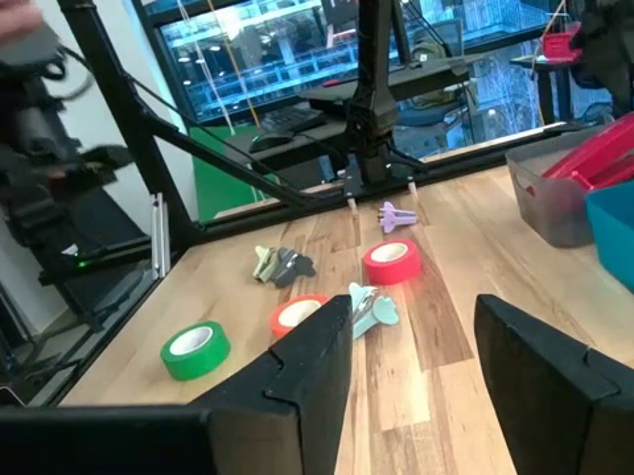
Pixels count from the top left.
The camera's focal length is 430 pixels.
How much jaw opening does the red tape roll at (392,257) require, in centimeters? 6.3
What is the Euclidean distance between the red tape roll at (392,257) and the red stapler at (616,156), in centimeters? 27.7
